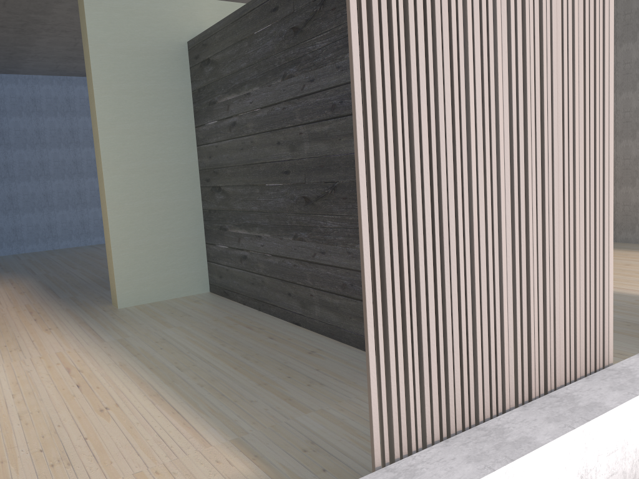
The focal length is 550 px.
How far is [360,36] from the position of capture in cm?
132

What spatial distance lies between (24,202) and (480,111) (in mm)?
8809

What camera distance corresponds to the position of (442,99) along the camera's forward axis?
1.44 meters

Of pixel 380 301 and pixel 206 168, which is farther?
pixel 206 168

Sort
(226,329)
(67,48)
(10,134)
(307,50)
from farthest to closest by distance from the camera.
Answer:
1. (10,134)
2. (67,48)
3. (226,329)
4. (307,50)

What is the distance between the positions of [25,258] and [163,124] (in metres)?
4.79

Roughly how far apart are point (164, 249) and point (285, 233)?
149cm

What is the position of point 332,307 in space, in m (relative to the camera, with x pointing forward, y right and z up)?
(3.28, 0.08, -0.41)

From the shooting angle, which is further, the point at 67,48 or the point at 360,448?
the point at 67,48

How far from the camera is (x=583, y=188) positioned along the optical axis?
1.82 meters

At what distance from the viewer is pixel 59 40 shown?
672 centimetres

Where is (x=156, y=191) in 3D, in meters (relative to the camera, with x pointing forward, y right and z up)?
(4.59, -1.35, 0.40)

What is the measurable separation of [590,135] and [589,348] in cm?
72

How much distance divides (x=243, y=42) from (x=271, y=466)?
9.46ft

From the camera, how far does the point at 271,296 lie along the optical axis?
3927 millimetres

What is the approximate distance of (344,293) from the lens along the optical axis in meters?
3.16

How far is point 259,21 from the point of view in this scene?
3.58 m

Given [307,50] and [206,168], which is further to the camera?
[206,168]

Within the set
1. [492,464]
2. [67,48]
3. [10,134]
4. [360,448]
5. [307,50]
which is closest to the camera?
[492,464]

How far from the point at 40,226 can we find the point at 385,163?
879 centimetres

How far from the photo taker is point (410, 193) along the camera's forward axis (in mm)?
1404

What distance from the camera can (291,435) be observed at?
2.15m

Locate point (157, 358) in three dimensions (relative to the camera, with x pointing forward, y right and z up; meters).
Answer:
(3.16, -0.93, -0.68)
